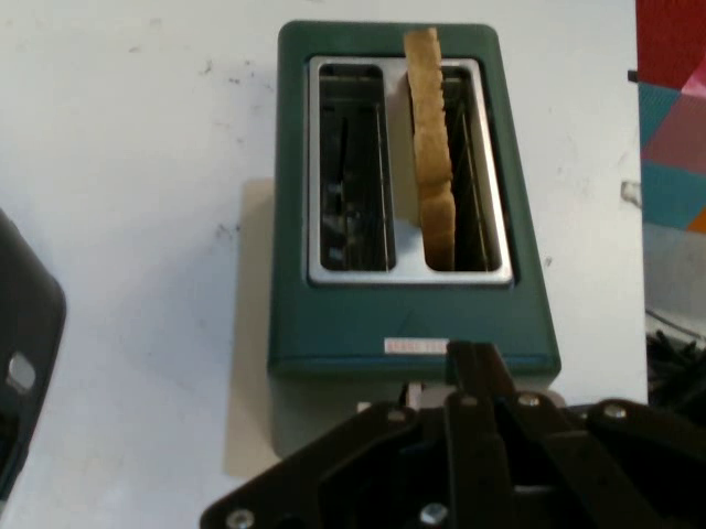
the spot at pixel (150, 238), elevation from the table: 0.0 inches
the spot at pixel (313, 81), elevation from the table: 6.0 inches
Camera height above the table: 16.2 inches
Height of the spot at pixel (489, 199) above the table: 6.0 inches
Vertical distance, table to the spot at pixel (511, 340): 6.2 inches
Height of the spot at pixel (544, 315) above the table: 6.1 inches
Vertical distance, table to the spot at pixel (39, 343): 1.1 inches
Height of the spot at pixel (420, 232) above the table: 6.1 inches
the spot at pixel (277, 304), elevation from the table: 6.1 inches
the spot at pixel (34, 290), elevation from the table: 1.8 inches
